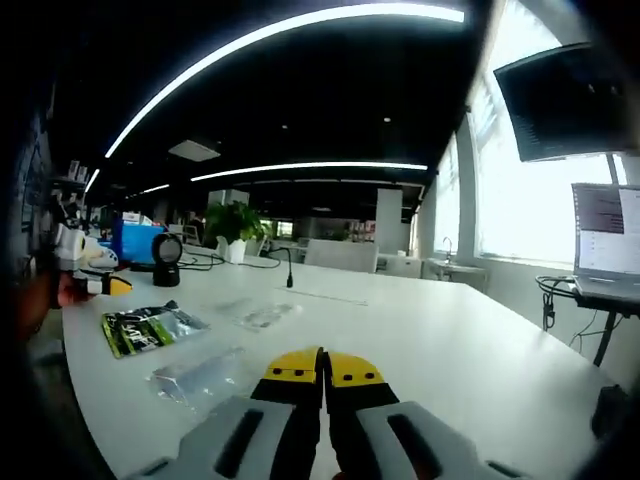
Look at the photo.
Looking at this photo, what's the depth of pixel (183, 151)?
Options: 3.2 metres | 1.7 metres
3.2 metres
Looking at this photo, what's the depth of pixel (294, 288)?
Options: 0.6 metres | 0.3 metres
0.6 metres
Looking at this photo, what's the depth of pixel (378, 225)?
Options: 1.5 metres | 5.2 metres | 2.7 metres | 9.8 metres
5.2 metres
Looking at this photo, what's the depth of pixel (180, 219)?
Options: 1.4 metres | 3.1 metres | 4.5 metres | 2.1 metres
4.5 metres
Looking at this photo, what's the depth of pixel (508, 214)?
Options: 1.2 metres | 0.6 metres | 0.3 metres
1.2 metres
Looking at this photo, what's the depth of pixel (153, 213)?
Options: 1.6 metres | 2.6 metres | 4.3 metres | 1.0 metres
4.3 metres
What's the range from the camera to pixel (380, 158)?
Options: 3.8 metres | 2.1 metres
3.8 metres
